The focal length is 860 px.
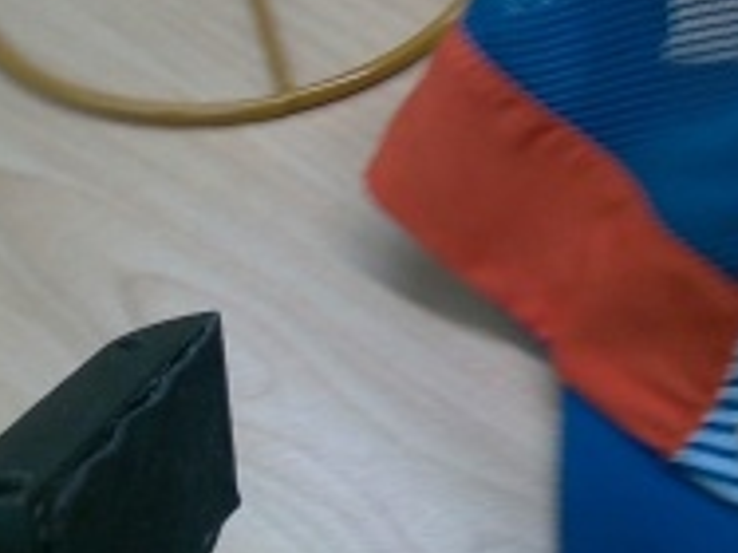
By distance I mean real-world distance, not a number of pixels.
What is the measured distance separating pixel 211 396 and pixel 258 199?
0.401 feet

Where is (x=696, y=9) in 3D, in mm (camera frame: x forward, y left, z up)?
(138, -55, 45)

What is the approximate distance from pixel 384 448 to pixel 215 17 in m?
0.141

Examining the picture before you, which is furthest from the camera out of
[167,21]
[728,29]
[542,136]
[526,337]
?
[167,21]

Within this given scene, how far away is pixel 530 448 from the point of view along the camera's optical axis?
0.165 m

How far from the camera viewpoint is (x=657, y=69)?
144 millimetres

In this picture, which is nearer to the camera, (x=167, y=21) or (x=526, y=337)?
(x=526, y=337)

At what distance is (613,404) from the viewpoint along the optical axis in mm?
158

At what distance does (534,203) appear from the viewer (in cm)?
16.3

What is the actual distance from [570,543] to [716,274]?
0.182 feet

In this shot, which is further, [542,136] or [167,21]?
[167,21]

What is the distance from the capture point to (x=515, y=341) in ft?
0.590

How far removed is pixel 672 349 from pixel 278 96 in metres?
0.122

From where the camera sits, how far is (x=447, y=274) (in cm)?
19.2

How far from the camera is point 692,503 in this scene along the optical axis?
145 millimetres

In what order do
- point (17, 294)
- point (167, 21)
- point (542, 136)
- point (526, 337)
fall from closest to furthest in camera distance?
point (542, 136), point (526, 337), point (17, 294), point (167, 21)

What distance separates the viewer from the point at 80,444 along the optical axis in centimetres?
7.2

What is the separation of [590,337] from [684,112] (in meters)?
0.046

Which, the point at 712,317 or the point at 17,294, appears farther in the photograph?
the point at 17,294

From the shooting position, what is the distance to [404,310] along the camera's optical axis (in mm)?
187

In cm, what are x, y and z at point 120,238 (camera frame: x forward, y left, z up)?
(20.7, 5.6, 0.8)

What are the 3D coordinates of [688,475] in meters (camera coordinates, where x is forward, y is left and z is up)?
(0.146, -0.057, -0.036)

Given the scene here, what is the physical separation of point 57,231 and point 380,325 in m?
0.080
